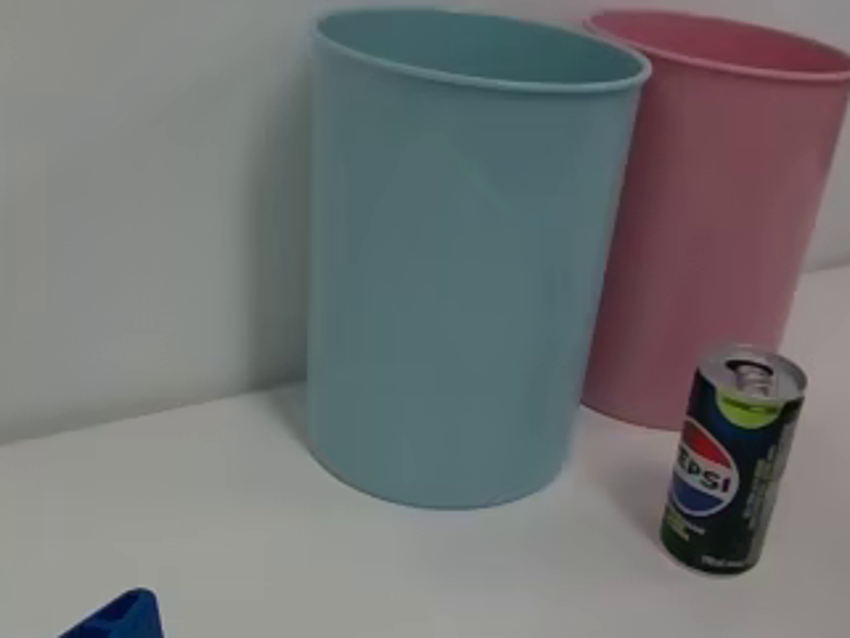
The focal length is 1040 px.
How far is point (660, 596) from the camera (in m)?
0.48
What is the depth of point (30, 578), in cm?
42.7
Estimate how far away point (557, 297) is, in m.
0.49
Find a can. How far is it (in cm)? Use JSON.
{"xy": [734, 456], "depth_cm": 47.0}
